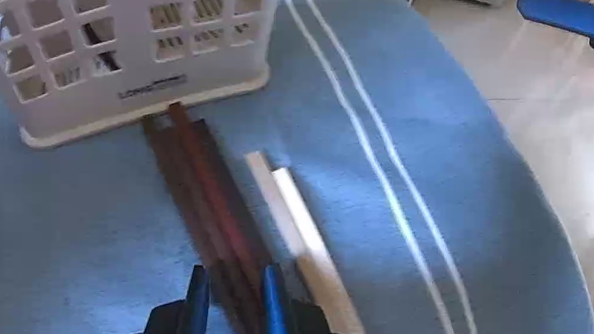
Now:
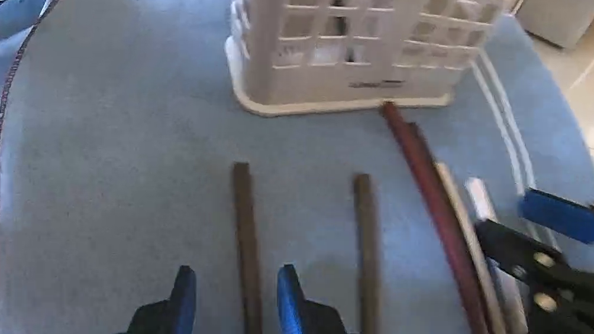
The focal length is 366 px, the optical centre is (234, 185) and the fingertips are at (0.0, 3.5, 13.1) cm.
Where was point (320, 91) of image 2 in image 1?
[91, 110]
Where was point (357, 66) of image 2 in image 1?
[111, 75]
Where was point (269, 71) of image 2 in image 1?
[21, 107]
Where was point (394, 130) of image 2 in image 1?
[180, 133]
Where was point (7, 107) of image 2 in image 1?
out of view
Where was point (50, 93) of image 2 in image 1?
out of view
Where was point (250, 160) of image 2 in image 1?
[37, 197]
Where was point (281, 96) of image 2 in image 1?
[51, 126]
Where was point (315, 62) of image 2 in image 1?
[62, 85]
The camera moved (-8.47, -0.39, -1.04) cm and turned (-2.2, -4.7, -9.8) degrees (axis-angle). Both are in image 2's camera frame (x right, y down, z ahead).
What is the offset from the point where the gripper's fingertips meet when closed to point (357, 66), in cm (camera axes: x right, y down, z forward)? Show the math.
Match in image 1: (111, 75)
Lens distortion: too large to triangulate
Depth ≈ 15.0 cm
Right of the camera ≈ 5.5 cm
Down from the camera ≈ -5.3 cm
From the fingertips = (right, down, depth) - fingertips = (5.5, -5.3, 15.0) - (0.0, 3.5, 13.1) = (5.5, -8.8, 1.9) cm
If I closed now, would that point be between the fingertips? no
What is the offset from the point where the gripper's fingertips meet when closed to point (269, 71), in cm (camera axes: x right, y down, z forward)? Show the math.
Match in image 1: (21, 107)
Lens distortion: too large to triangulate
Depth ≈ 14.8 cm
Right of the camera ≈ 1.5 cm
Down from the camera ≈ -4.8 cm
From the fingertips = (right, down, depth) - fingertips = (1.5, -4.8, 14.8) - (0.0, 3.5, 13.1) = (1.5, -8.3, 1.7) cm
If I closed now, would that point be between the fingertips? no
